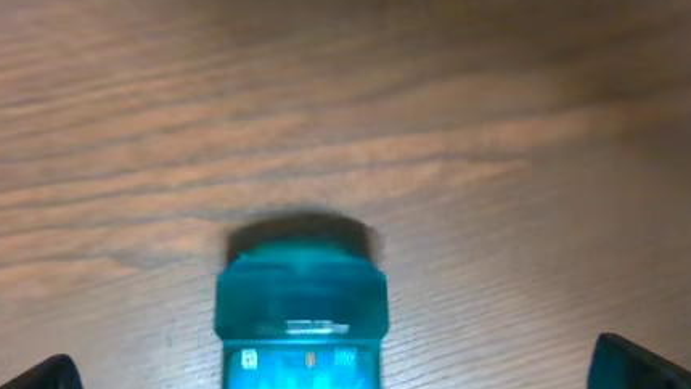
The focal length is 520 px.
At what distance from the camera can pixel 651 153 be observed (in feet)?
0.89

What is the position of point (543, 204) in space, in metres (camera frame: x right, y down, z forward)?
(0.099, 0.005, 0.267)

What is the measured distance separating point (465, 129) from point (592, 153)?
0.219 feet

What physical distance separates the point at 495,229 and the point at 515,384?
0.264 ft

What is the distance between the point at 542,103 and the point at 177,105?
7.08 inches

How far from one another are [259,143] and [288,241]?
50 mm

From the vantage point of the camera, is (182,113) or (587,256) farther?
(587,256)

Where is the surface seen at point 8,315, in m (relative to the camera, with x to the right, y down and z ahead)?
(-0.162, 0.058, 0.241)

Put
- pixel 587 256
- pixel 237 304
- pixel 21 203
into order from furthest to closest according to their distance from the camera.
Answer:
pixel 587 256 > pixel 21 203 > pixel 237 304

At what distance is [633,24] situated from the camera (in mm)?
269

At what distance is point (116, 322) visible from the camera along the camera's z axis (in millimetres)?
246

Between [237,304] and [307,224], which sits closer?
[237,304]

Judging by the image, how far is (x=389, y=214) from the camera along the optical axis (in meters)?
0.26

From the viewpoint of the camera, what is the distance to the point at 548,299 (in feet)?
0.88

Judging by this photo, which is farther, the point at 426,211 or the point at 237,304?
the point at 426,211

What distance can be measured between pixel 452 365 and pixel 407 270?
2.11 inches

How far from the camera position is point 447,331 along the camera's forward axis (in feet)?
0.86

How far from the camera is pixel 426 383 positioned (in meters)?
0.26

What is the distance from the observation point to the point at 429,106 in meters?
0.26

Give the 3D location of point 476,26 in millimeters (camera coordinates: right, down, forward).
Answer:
(64, -83, 261)

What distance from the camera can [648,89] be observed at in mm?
271

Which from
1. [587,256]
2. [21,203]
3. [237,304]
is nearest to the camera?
[237,304]

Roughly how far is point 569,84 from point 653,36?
0.05 meters
